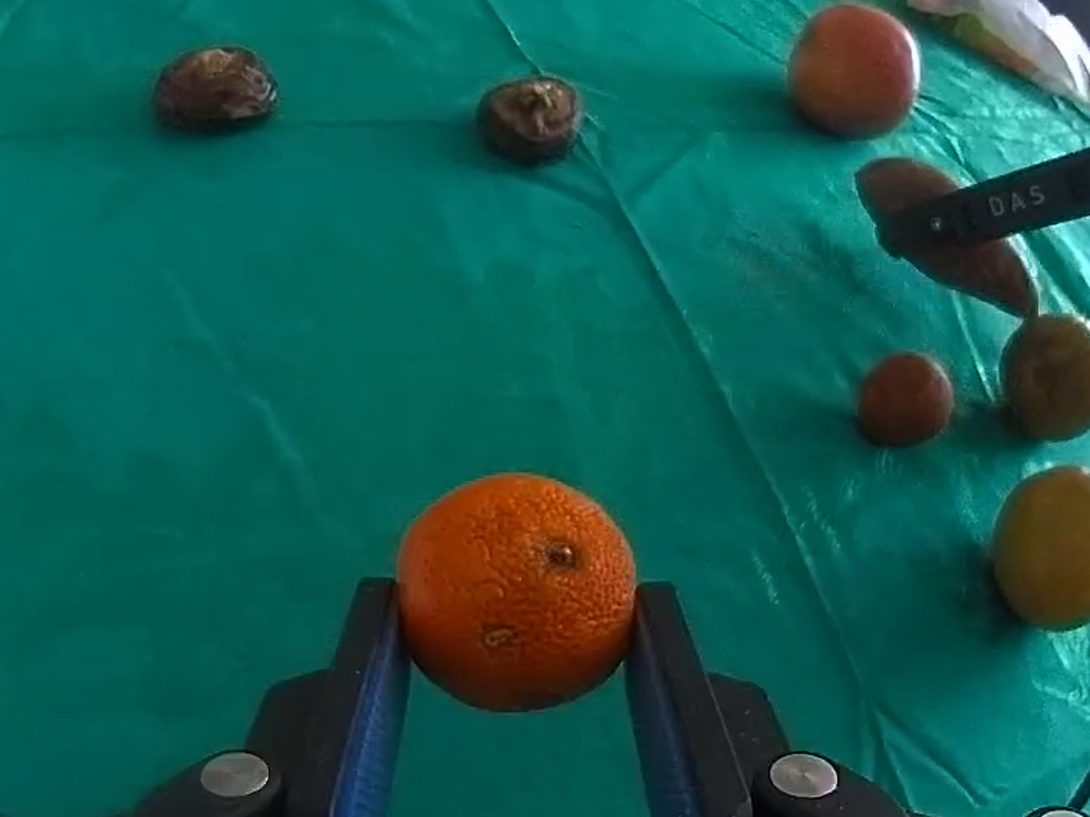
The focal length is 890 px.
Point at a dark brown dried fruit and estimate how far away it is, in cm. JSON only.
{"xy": [206, 92], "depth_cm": 28.8}
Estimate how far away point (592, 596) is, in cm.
11.8
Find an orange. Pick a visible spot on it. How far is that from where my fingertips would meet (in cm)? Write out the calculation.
Where the fingertips would meet: pixel (508, 608), depth ≈ 13.1 cm
Orange: pixel (517, 572), depth ≈ 11.6 cm
Forward = object depth - fingertip depth = 11.6 - 13.1 = -1.5 cm
Right of the fingertips ≈ 0.1 cm
Down from the fingertips ≈ -0.9 cm
Total distance = sqrt(forward^2 + right^2 + down^2) = sqrt((-1.5)^2 + 0.1^2 + (-0.9)^2) = 1.8 cm
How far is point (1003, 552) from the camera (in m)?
0.237
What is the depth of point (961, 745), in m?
0.207
